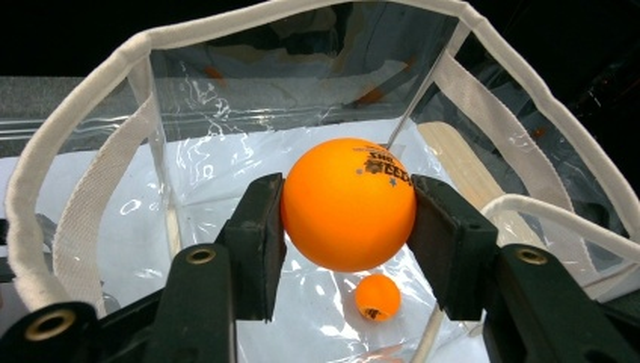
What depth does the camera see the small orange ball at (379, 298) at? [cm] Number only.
28.1
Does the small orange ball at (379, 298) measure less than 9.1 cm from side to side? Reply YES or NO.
YES
